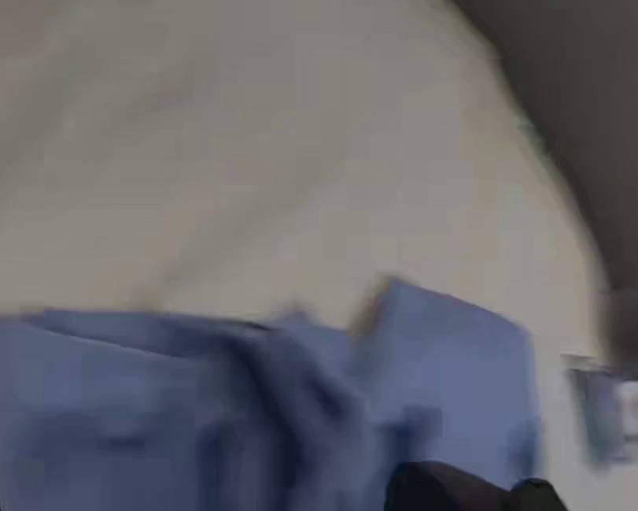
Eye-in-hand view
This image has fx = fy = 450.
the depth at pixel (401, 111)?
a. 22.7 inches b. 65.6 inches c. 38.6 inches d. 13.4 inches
a
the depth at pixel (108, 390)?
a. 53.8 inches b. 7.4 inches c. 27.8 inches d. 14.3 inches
b
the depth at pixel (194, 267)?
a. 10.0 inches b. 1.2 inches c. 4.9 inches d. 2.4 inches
a
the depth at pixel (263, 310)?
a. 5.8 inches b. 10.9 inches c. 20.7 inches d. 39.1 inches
b
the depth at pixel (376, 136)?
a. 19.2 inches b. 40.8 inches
a
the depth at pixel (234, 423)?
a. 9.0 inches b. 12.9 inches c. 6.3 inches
a
